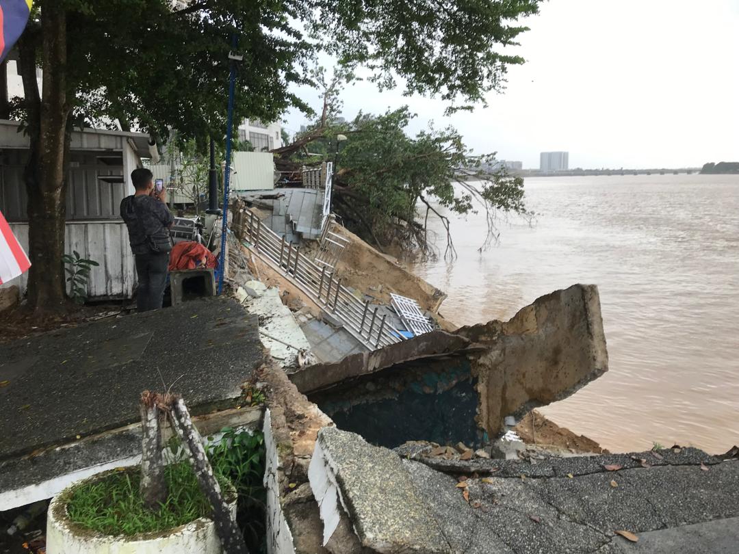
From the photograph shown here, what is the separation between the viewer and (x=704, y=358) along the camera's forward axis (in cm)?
1305

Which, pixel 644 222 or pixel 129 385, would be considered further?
pixel 644 222

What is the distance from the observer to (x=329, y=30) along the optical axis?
814 centimetres

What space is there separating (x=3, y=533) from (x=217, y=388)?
1122 millimetres

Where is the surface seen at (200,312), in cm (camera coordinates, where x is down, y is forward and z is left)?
(29, 429, 136)

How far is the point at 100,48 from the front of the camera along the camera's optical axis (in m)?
5.95

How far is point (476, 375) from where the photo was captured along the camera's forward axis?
4641mm

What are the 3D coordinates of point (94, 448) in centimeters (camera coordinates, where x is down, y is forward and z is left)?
(73, 226, 117)

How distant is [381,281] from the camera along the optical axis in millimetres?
16141

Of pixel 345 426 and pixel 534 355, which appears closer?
pixel 534 355

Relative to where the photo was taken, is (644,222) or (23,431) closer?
(23,431)

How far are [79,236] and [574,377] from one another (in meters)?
6.38

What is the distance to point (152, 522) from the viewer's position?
1.86m

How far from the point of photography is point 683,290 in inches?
809

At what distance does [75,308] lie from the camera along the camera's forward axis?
6664 millimetres

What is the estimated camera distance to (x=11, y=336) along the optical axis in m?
5.42

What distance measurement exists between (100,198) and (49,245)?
5.83ft

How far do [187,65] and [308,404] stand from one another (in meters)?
5.55

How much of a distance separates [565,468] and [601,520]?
0.44m

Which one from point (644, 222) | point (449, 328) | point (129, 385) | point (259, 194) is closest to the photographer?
point (129, 385)

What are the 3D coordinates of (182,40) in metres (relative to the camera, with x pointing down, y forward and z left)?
(-2.90, 6.54, 2.30)

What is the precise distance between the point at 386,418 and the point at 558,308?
191cm

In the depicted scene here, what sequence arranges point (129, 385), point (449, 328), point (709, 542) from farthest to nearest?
point (449, 328), point (129, 385), point (709, 542)
